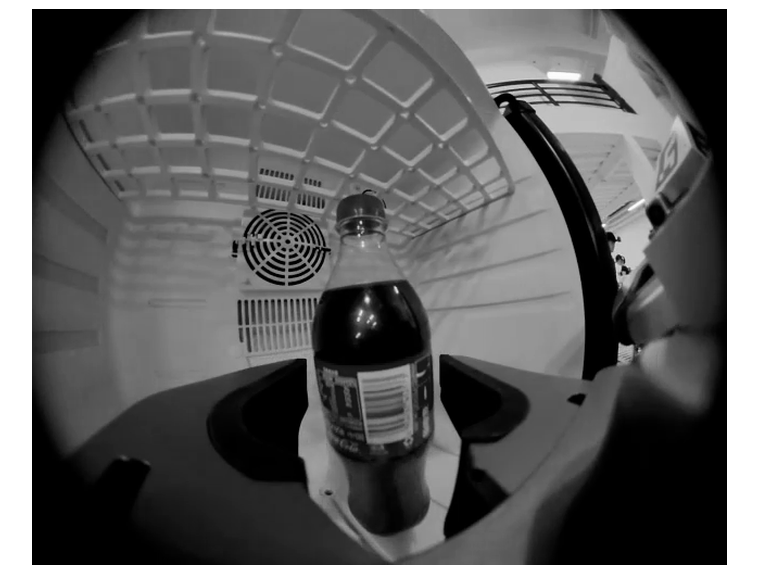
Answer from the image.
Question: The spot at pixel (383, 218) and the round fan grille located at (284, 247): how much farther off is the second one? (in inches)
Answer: My estimate is 1.5 in.

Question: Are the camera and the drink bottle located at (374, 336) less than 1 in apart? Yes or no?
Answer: No

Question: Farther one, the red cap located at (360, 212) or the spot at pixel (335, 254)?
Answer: the spot at pixel (335, 254)

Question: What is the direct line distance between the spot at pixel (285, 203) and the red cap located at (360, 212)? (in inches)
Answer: Close to 3.8 in.

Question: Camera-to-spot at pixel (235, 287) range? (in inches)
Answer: Looks like 4.5 in.

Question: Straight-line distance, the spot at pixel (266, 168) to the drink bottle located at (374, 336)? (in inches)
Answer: roughly 8.2 in

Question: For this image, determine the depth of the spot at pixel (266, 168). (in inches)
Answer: It's 5.5 in away.

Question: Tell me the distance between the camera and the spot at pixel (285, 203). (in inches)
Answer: 5.1 in or so.

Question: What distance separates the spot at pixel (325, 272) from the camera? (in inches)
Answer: It's about 6.5 in away.

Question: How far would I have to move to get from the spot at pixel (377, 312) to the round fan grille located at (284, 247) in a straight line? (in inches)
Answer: Roughly 4.6 in.

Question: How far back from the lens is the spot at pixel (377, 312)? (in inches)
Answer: It's 3.0 in away.

